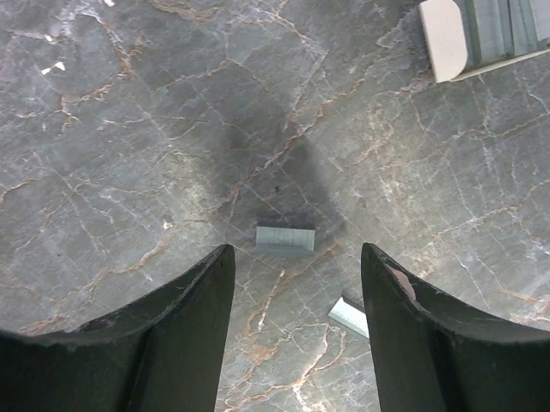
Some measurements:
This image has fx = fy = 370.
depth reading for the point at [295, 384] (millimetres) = 187
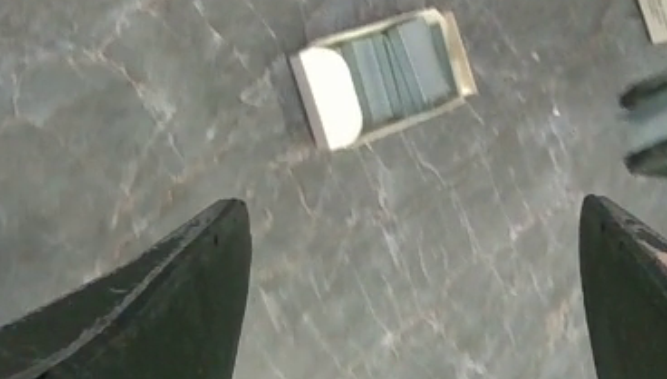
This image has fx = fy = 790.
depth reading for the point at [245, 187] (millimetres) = 229
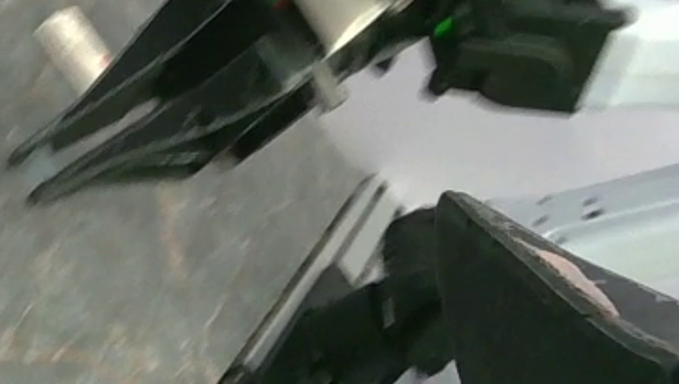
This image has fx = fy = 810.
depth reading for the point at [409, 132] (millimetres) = 853
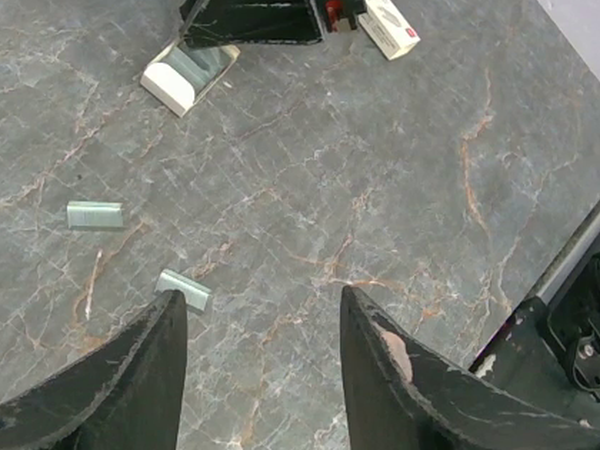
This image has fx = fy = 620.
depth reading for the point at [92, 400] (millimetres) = 82
